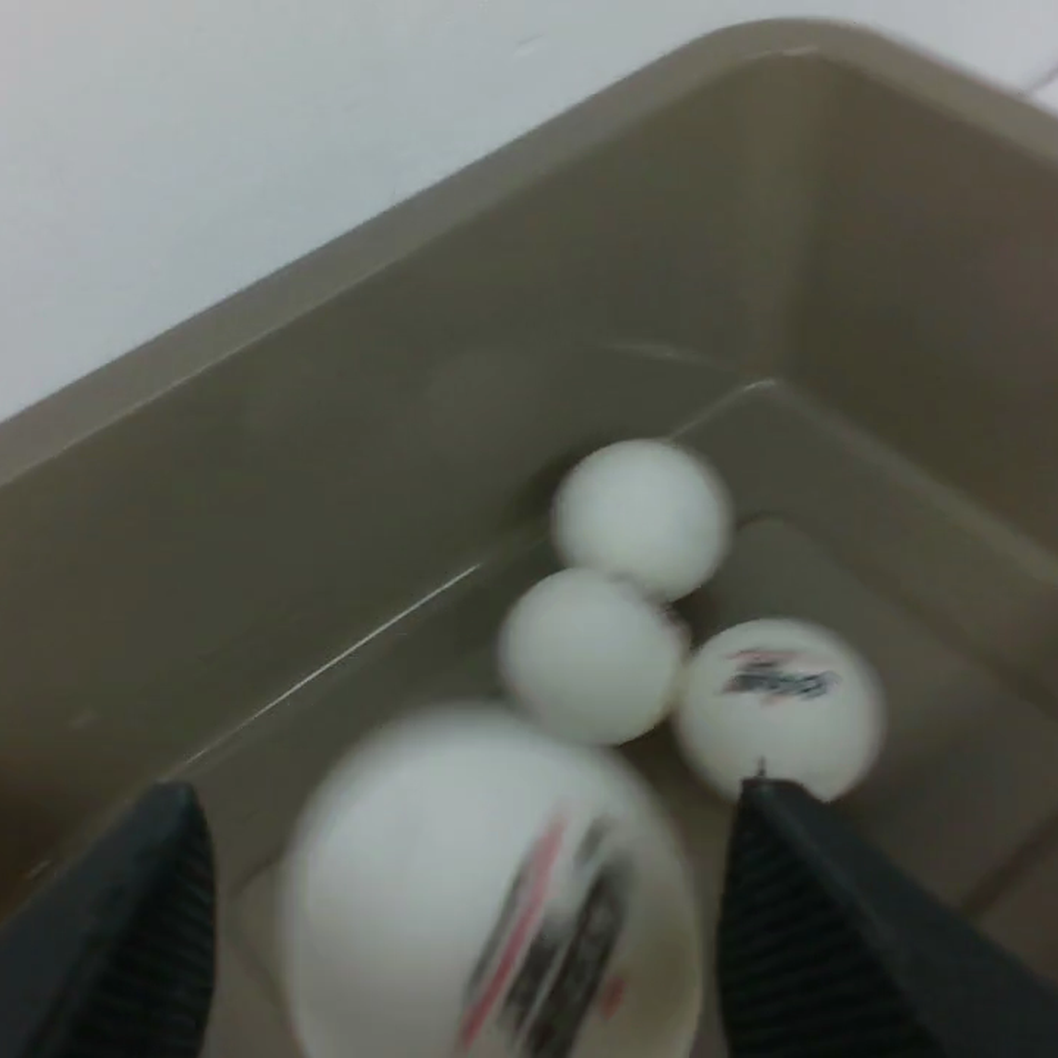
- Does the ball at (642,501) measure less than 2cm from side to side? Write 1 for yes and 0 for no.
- 0
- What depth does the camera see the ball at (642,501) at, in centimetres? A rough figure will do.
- Approx. 32cm
